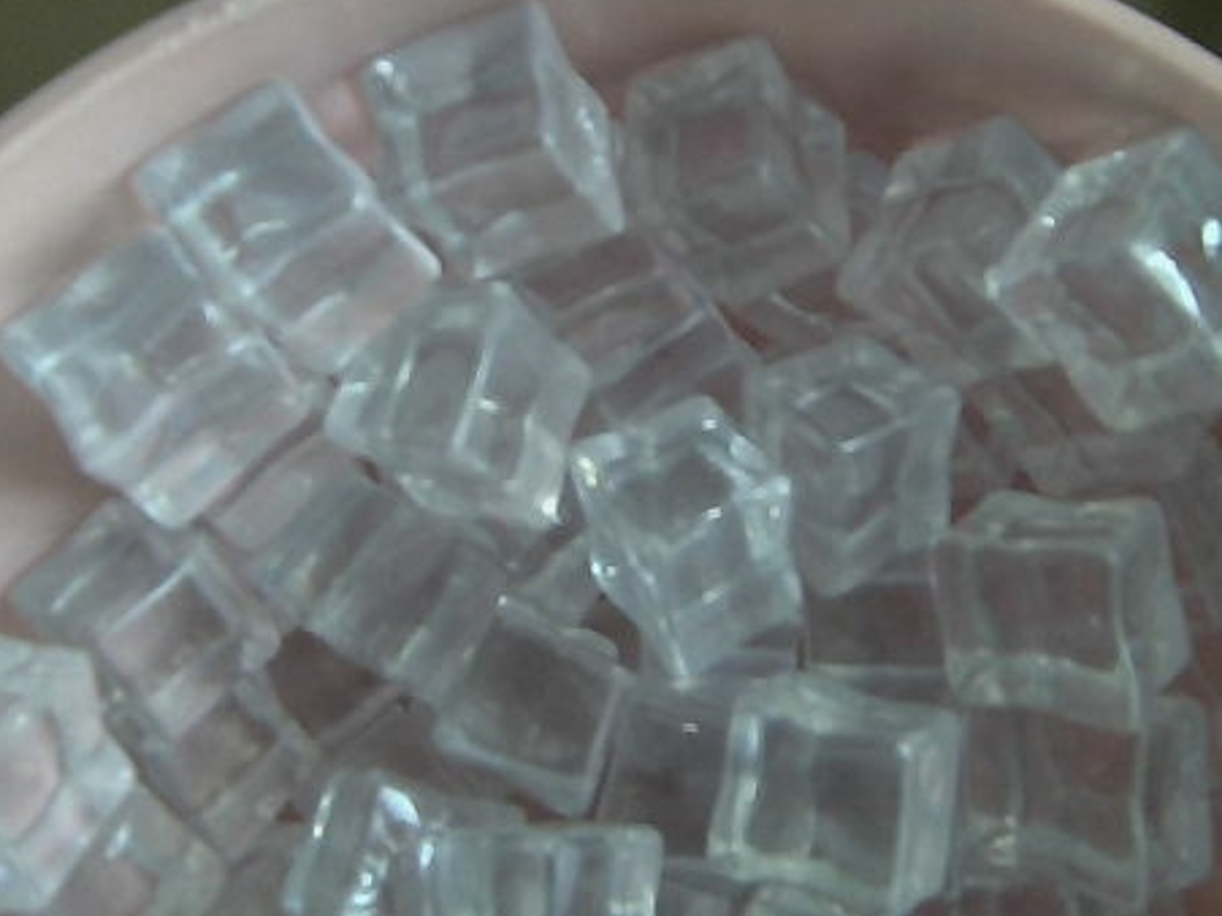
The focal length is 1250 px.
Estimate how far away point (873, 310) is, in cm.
15.5
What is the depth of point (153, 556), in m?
0.154
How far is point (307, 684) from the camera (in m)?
0.169
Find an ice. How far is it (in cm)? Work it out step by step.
Position in the image: (169, 397)
Edges: (79, 276), (233, 482)
Span in the image = sqrt((233 - 79)^2 + (482 - 276)^2) = 257 px
Physical span: about 3.0 cm
Distance from the camera = focal length * physical span / span in the image = 1250 * 3.0 / 257 = 14.6 cm
